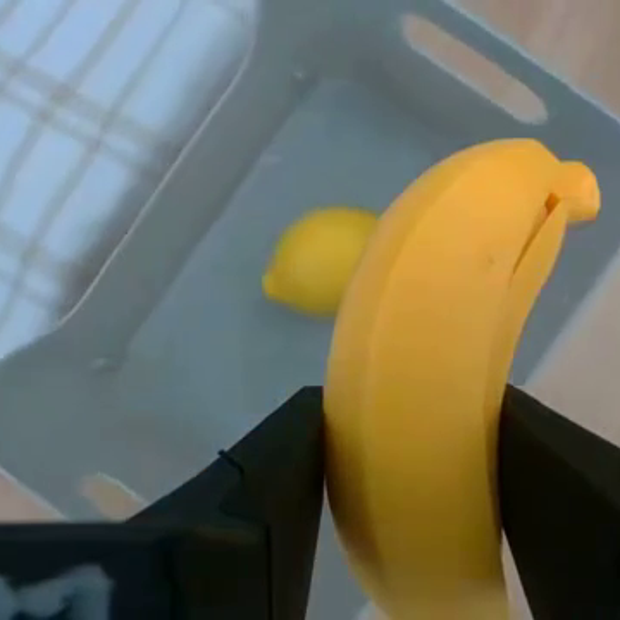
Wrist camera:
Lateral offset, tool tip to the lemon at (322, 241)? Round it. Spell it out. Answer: Left two centimetres
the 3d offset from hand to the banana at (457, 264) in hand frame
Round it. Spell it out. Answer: Right one centimetre; up three centimetres; back two centimetres
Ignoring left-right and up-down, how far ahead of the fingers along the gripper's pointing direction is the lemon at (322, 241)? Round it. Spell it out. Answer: Ten centimetres
